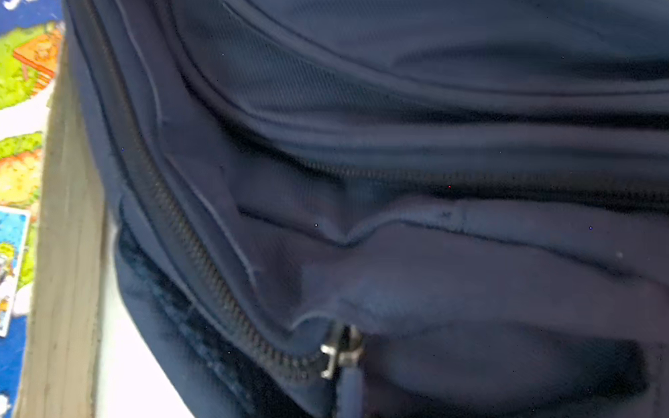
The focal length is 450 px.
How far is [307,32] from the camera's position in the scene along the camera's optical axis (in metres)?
0.117

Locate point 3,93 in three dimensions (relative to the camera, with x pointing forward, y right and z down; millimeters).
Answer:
(172, -122, -40)

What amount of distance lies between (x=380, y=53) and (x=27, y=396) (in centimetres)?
14.9

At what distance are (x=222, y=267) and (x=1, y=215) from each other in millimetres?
108

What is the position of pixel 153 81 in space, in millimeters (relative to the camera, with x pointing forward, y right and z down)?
(118, -46, -31)

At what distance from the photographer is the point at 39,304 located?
0.159 metres

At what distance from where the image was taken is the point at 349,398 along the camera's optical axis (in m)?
0.091

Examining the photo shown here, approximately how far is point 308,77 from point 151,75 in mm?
40

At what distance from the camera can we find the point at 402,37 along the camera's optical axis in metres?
0.114

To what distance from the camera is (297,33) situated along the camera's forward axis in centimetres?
11.7

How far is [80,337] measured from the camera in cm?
17.4

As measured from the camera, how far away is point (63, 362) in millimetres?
167

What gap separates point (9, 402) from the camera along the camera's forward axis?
5.99 inches

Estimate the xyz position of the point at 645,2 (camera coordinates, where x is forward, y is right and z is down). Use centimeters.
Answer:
(10.2, 7.5, -4.7)

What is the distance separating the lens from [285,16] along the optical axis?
118 mm

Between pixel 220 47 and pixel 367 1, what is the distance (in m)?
0.042

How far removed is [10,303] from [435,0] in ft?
0.530

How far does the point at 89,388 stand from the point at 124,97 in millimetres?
115
